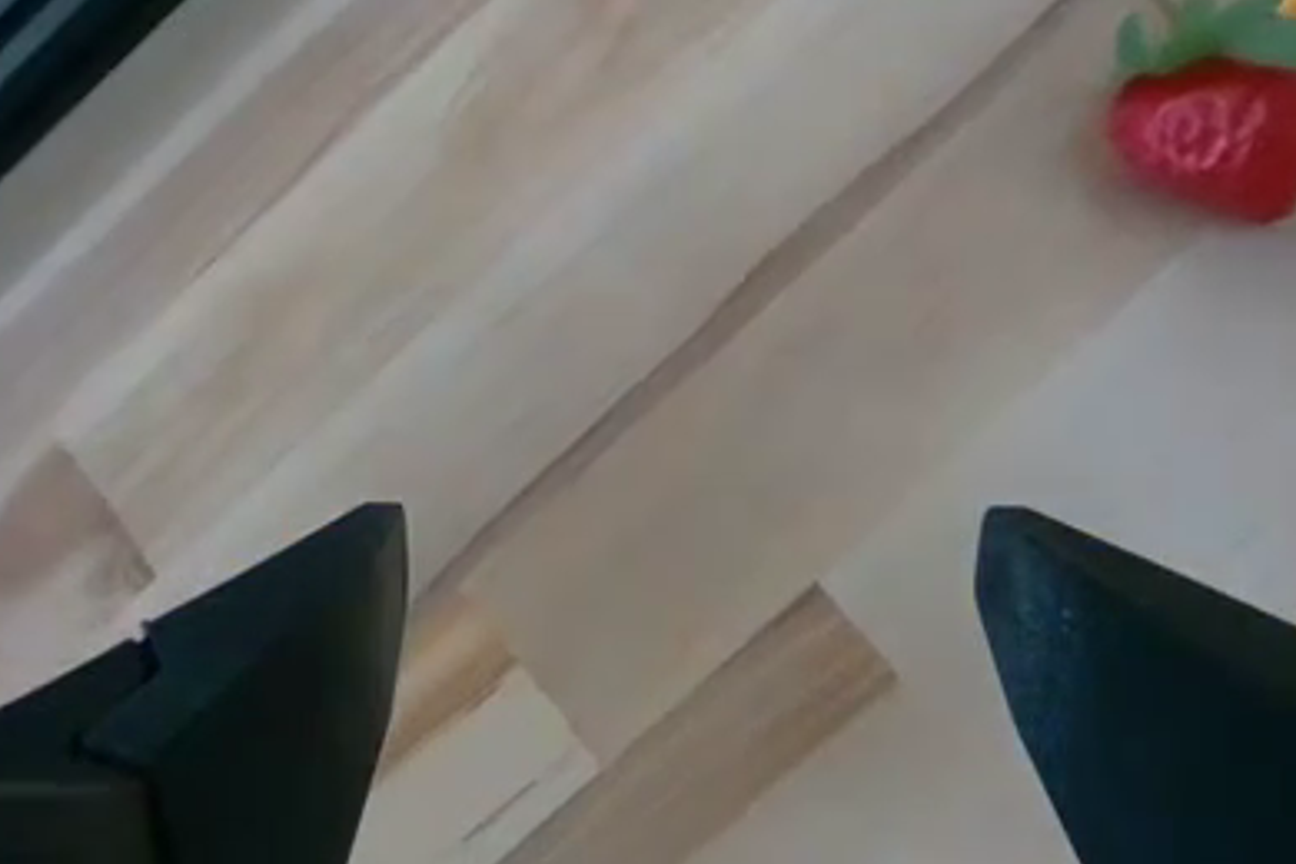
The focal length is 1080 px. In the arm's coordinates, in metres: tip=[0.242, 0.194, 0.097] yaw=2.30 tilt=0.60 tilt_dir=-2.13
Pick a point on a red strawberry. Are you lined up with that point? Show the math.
Red strawberry: at (1214, 131)
Going straight down, the gripper lands at: (748, 578)
Offset right in the picture ≈ 0.078 m
Offset up in the picture ≈ 0.069 m
Picture right, in the arm's axes = (cos(yaw), sin(yaw)) = (cos(2.30), sin(2.30)) = (-0.666, 0.746)
Picture up, in the arm's axes = (-sin(yaw), cos(yaw)) = (-0.746, -0.666)
Move = offset right × picture right + offset up × picture up = 0.078 × (-0.666, 0.746) + 0.069 × (-0.746, -0.666) = (-0.103, 0.012) m
Target = tip + move = (0.242, 0.194) + (-0.103, 0.012) = (0.139, 0.206) m
Length of the move = √((-0.103)² + 0.012²) = 0.104 m
Lined up (within 0.02 m)? 0.104 ≥ 0.02, so no
